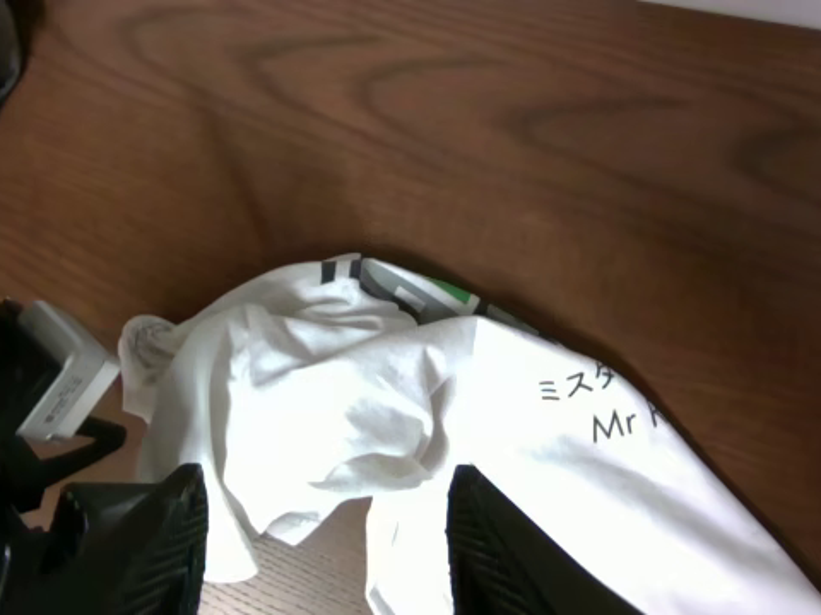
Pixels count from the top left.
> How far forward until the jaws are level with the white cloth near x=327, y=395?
Roughly 0.166 metres.
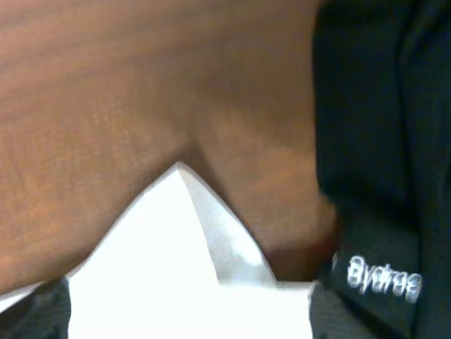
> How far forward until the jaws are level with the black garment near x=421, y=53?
Roughly 0.068 metres.
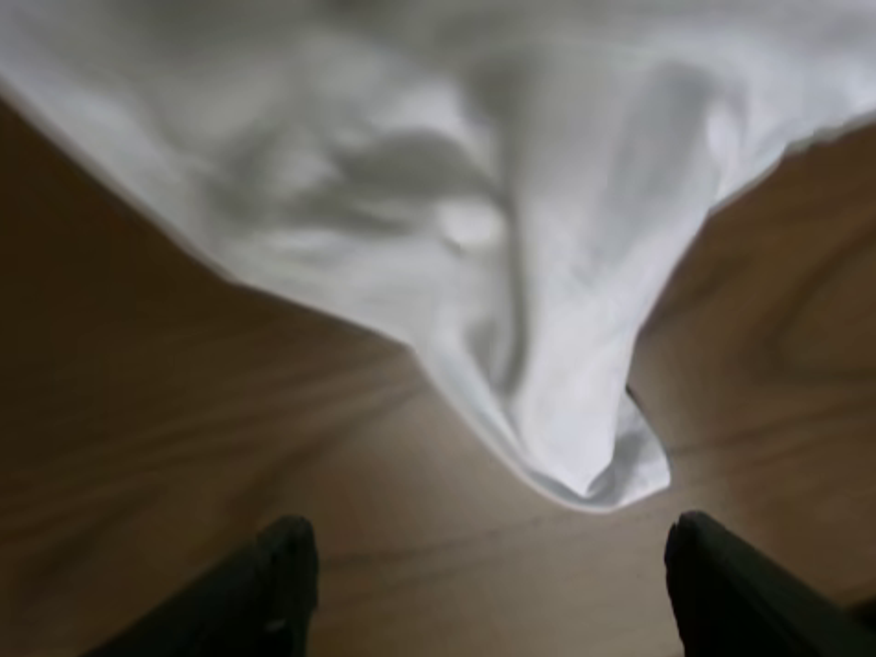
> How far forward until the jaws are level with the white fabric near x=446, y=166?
Roughly 0.103 metres.
